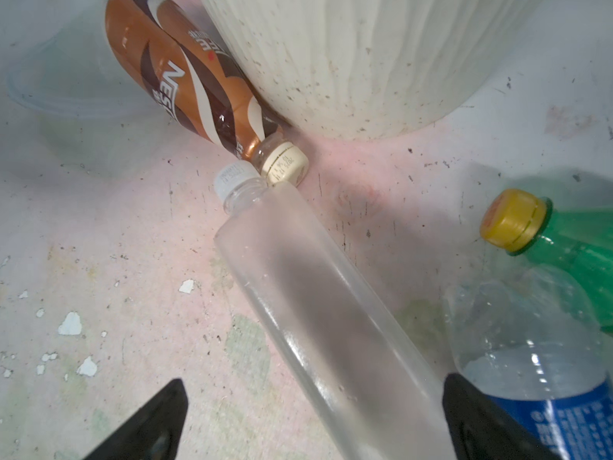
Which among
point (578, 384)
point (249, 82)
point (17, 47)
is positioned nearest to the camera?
point (578, 384)

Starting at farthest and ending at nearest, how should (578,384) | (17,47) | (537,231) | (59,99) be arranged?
(17,47) > (59,99) > (537,231) > (578,384)

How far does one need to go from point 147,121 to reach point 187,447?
24.4 centimetres

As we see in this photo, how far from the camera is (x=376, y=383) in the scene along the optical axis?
0.117 m

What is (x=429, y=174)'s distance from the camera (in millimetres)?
187

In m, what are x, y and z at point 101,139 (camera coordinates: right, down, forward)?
(-0.183, -0.075, 0.241)

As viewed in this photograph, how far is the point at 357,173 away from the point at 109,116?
0.230 metres

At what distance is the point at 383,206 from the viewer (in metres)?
0.187

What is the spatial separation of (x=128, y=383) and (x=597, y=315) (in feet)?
0.943

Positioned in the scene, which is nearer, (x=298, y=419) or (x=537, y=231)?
(x=537, y=231)

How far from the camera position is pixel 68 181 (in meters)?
0.237

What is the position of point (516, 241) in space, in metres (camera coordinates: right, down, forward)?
(0.111, 0.006, 0.135)

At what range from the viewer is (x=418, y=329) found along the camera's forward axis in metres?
0.167

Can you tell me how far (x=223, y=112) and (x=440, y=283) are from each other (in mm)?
177

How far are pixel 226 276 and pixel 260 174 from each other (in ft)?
0.248

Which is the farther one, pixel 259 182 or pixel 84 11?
pixel 84 11

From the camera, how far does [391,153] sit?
194 mm

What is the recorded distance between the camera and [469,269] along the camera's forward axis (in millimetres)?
169

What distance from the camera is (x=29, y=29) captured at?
286 millimetres

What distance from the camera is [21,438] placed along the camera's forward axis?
0.637 feet

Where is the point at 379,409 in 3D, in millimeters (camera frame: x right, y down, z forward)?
(33, 77, 115)

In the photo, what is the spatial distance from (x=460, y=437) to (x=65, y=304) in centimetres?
27.7

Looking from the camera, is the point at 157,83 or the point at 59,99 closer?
the point at 157,83
